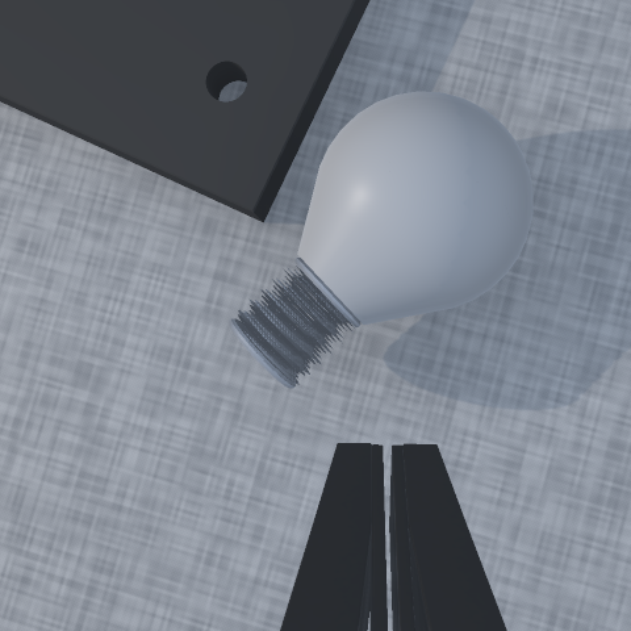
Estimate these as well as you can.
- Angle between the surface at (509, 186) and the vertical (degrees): 43
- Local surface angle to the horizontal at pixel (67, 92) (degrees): 0
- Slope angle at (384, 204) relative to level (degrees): 22
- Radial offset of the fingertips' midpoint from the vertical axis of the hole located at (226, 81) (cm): 11.3
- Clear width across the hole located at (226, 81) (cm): 1.2
